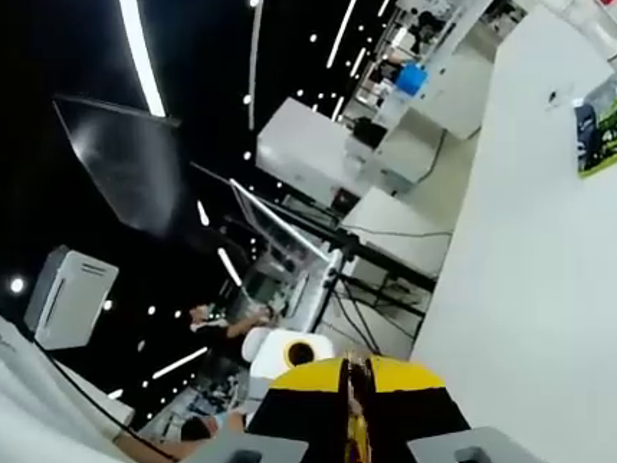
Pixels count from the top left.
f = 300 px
1. Does pixel <581, 262> appear closer to the camera than pixel <460, 143> in this picture?
Yes
2. Along the viewing direction, how far away is the table at pixel <586, 304> (cm)?
Approximately 18.4 centimetres.
3. Where along the depth axis is pixel <534, 397>, counting from the camera (cm)?
It's 19.1 centimetres away.
4. Checking: how far is pixel <472, 88> from my camera right now (cm)?
Estimated at 221.0 centimetres.
5. How far from the table at pixel <586, 304> is pixel <561, 406> (cm)?
Around 9.8 centimetres, point to point.
